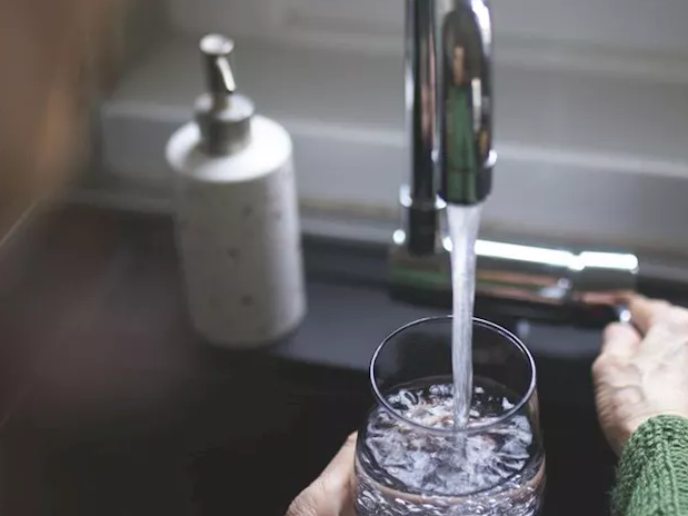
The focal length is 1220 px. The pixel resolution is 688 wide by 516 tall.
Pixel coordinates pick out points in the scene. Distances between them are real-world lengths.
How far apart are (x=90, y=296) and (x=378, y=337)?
0.25m

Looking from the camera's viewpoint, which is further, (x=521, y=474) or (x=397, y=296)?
(x=397, y=296)

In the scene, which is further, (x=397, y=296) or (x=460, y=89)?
(x=397, y=296)

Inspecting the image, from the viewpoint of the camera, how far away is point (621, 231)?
3.42 feet

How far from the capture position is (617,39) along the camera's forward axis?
1.10 meters

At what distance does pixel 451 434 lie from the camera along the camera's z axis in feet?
2.29

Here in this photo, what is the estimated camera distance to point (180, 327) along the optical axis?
99cm

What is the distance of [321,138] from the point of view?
3.52ft

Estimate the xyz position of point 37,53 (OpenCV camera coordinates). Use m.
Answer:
(-0.24, -0.16, 0.97)

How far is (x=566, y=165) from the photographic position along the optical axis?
103 cm

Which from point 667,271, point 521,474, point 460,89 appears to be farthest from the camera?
point 667,271

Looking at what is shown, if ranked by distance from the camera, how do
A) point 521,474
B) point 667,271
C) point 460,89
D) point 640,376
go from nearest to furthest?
point 460,89 < point 521,474 < point 640,376 < point 667,271

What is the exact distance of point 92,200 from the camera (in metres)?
1.13

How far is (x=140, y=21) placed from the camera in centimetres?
116

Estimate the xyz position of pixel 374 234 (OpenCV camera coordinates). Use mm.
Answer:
(27, -21, 1088)

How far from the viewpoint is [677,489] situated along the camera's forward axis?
2.24 feet

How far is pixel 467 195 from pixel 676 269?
47 centimetres

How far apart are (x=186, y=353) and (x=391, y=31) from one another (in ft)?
1.25

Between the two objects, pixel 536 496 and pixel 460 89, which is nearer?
pixel 460 89

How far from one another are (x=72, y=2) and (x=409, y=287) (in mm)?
366

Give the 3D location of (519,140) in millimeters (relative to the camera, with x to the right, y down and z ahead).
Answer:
(154, -102, 1063)

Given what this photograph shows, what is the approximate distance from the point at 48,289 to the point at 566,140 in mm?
459

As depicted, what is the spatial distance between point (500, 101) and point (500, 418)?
49cm
